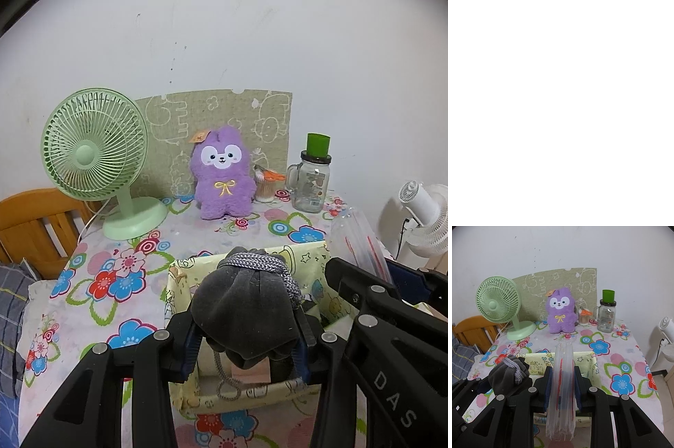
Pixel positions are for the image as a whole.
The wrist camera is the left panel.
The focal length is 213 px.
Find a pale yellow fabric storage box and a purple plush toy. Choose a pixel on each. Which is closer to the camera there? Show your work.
Pale yellow fabric storage box: at (179, 276), depth ≈ 22.0 cm
Purple plush toy: at (222, 174), depth ≈ 43.3 cm
Depths: 22.0 < 43.3
Closer to the camera: pale yellow fabric storage box
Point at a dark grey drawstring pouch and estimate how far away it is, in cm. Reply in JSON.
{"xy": [246, 310], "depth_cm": 8.6}
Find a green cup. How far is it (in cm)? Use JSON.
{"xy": [317, 146], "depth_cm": 40.4}
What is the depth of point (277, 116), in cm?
47.4
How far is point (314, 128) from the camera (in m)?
0.502
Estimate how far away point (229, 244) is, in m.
0.405
